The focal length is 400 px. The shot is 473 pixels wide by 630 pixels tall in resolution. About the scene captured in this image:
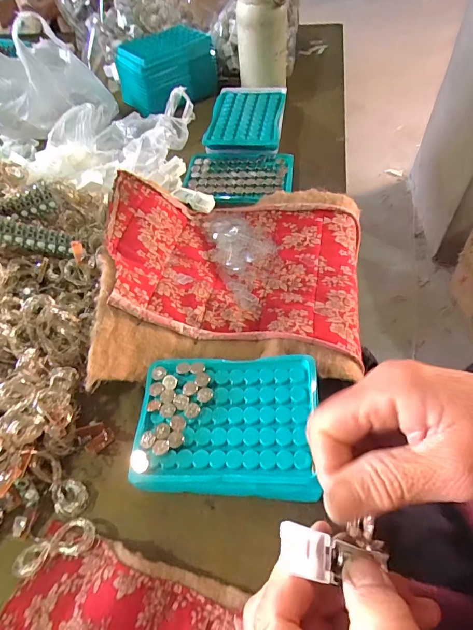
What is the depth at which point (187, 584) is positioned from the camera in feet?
0.808

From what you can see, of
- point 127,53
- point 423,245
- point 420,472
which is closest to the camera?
point 420,472

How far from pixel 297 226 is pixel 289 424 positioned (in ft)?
0.749

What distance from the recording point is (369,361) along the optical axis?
17.34 inches

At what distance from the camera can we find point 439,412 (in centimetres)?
18.1

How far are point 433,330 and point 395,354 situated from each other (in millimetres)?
141

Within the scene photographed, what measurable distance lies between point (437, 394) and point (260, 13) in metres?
0.540

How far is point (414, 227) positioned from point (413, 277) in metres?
0.201

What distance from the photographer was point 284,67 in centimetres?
57.4

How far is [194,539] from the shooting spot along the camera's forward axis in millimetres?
272

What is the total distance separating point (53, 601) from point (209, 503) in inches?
4.28

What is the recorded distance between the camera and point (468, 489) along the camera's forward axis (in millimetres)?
168

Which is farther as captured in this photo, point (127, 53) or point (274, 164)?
point (127, 53)

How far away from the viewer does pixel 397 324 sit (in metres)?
1.194

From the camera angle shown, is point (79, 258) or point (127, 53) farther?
point (127, 53)

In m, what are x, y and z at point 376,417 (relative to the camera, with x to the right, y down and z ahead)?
(0.068, 0.050, 0.193)

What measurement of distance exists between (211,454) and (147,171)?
0.332 m

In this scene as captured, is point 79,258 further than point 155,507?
Yes

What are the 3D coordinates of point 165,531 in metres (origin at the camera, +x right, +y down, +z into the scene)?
(-0.049, 0.150, 0.275)

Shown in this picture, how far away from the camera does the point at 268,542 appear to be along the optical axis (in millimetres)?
263

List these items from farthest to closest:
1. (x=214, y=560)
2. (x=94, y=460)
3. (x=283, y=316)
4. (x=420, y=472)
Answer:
(x=283, y=316) → (x=94, y=460) → (x=214, y=560) → (x=420, y=472)

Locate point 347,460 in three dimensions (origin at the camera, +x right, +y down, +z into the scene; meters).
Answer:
(0.055, 0.072, 0.197)

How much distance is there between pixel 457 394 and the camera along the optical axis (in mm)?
182
